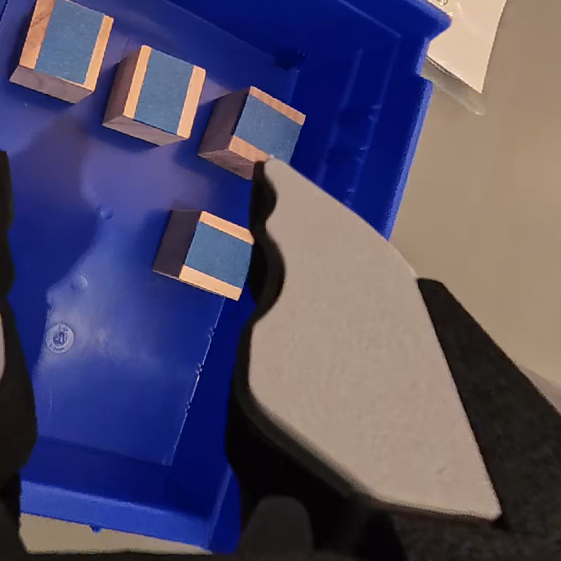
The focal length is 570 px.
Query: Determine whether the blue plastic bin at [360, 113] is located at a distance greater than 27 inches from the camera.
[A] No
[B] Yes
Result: [A]
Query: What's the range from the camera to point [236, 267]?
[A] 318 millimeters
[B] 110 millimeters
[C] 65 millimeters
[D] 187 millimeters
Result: [A]
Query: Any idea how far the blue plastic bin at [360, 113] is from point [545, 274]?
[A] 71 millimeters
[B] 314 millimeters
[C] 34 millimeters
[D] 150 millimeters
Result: [B]
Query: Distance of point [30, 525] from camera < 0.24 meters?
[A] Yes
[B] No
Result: [B]
